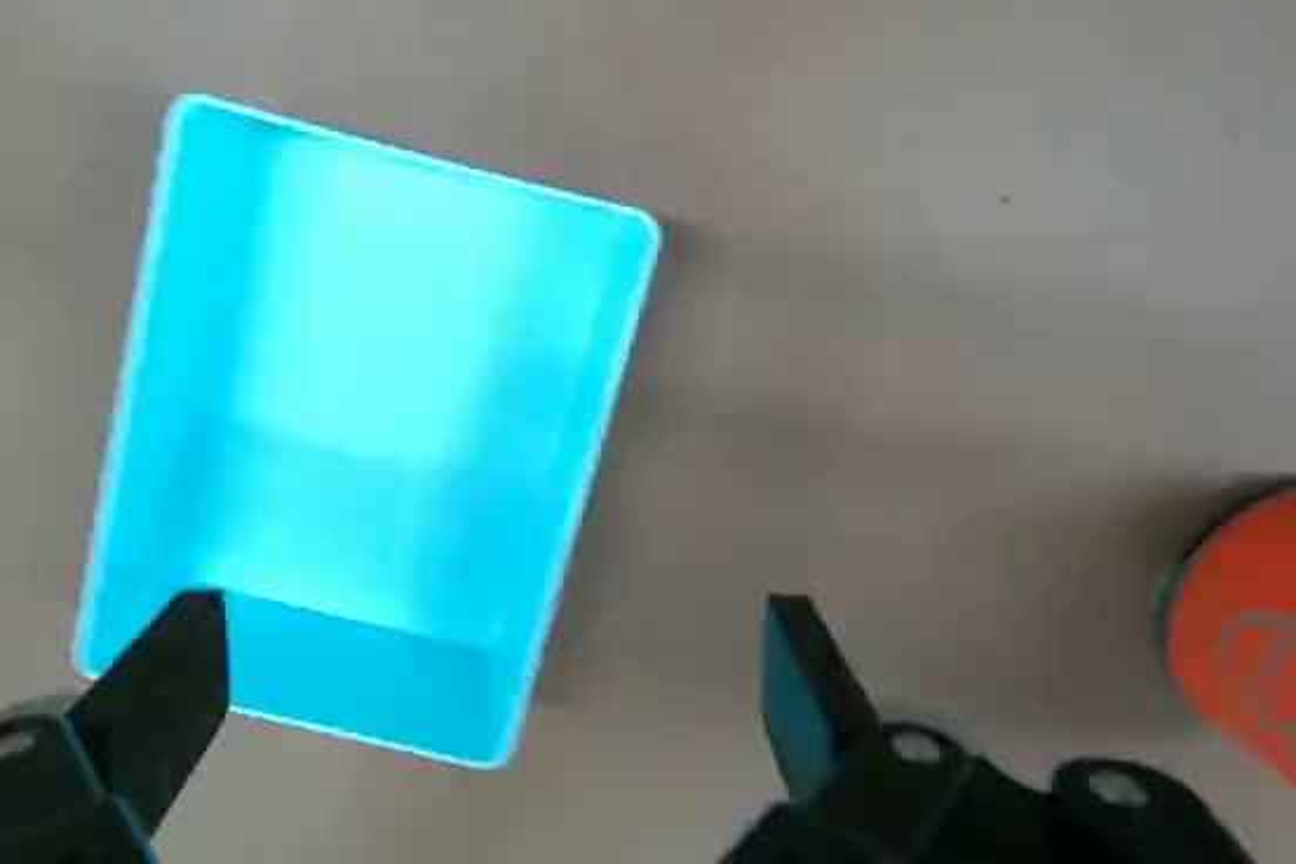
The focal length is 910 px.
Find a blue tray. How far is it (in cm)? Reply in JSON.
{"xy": [381, 336], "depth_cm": 56.2}
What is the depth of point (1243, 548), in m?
0.564
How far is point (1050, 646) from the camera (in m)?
0.610
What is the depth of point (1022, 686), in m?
0.616
